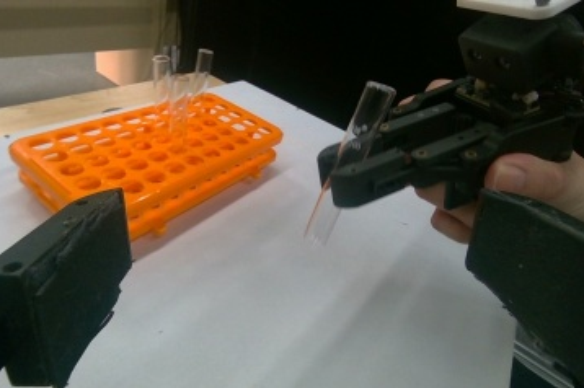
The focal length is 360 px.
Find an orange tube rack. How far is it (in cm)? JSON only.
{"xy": [115, 150], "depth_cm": 31.0}
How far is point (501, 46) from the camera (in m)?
0.167
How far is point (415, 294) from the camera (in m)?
0.315
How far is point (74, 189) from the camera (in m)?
0.257
